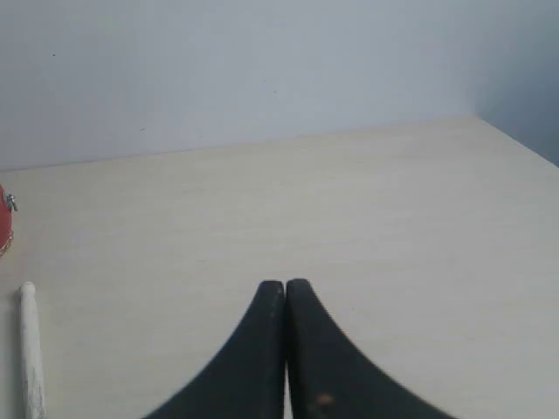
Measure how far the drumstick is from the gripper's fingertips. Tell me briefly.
My estimate: 12.2 in.

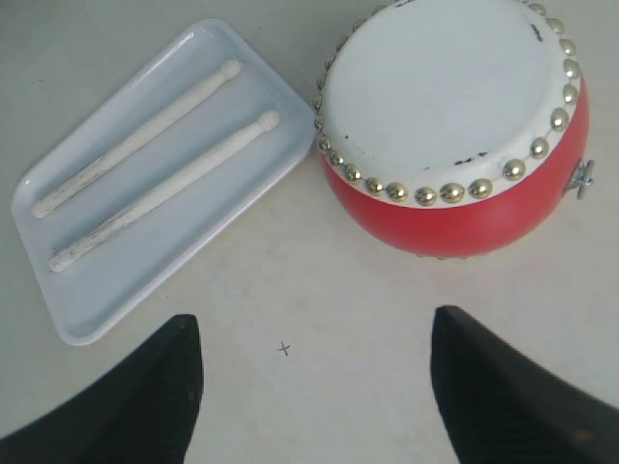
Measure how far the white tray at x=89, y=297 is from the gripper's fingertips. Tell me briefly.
My estimate: 12.5 in.

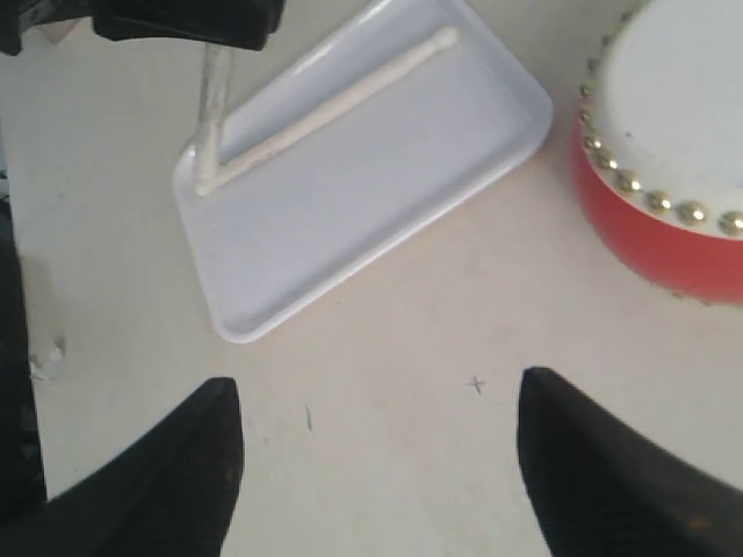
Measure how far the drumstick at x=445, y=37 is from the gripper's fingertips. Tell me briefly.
My estimate: 13.0 in.

